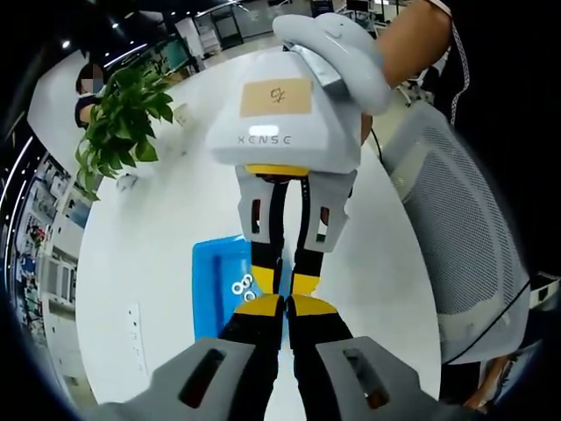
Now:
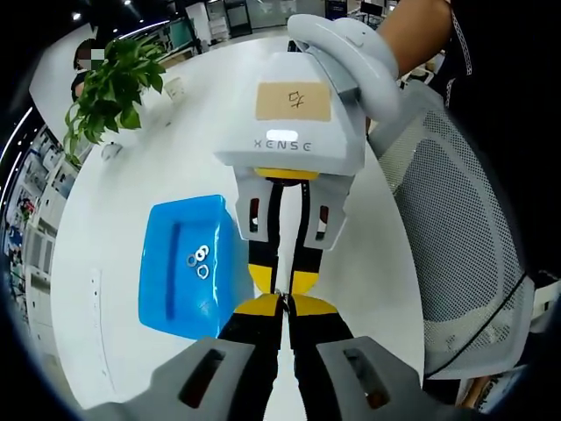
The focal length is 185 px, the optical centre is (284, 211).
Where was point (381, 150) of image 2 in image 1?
[392, 166]
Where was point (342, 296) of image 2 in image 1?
[370, 302]
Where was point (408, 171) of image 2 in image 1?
[416, 184]
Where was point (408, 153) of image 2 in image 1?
[415, 168]
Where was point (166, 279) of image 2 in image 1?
[214, 306]
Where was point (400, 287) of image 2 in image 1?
[416, 289]
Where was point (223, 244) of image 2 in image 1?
hidden
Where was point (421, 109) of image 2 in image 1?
[426, 128]
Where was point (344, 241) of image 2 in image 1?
[368, 257]
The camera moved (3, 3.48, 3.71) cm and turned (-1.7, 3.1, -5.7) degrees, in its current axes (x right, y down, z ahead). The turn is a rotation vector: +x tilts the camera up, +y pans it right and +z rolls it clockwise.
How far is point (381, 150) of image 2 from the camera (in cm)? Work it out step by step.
Same point in image 1: (392, 166)
Lens distortion: too large to triangulate
Depth by eye ≈ 30.2 cm
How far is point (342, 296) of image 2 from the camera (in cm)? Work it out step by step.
Same point in image 1: (370, 302)
Lens distortion: too large to triangulate
Depth by eye ≈ 19.6 cm
